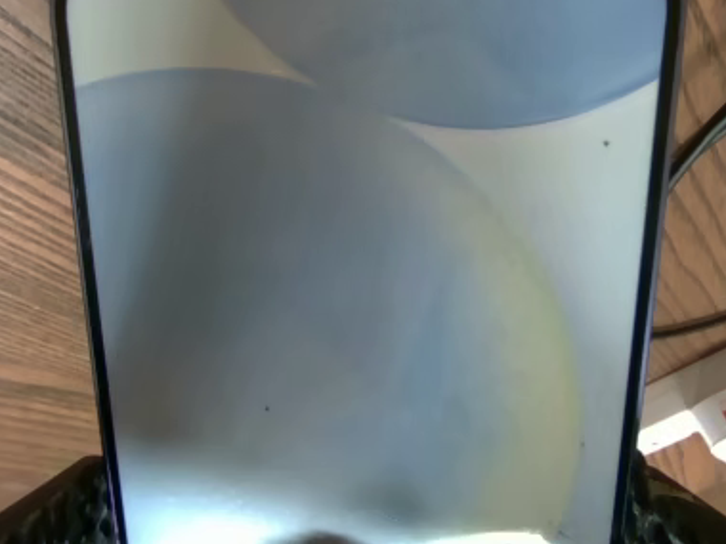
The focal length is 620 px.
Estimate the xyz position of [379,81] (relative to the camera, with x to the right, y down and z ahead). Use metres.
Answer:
(0.002, -0.022, 0.070)

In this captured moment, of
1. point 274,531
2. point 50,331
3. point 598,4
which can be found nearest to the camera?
point 598,4

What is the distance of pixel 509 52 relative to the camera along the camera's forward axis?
6.8cm

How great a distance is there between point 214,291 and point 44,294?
14.3cm

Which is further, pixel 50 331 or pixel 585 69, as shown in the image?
pixel 50 331

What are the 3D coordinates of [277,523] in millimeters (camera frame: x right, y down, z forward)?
(-12, 36, 89)

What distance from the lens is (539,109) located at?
0.229 feet

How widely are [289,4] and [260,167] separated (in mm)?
18

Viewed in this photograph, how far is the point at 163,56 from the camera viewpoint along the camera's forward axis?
71mm

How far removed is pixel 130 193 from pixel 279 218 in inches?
0.73

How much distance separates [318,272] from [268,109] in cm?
2.0

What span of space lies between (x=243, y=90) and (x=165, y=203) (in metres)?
0.017

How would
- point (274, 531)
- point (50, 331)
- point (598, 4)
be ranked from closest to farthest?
point (598, 4)
point (274, 531)
point (50, 331)

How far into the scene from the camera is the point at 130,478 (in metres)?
0.089

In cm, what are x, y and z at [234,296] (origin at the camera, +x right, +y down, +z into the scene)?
(-1.6, 0.3, 8.0)

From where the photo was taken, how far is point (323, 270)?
0.256 feet

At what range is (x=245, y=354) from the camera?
82 mm

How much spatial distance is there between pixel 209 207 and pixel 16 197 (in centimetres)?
11.6

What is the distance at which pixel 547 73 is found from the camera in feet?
0.224

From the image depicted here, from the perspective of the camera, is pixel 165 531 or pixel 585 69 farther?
pixel 165 531

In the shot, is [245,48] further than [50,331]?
No

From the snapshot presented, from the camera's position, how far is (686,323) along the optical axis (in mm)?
319

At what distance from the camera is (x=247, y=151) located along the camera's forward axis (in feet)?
0.243
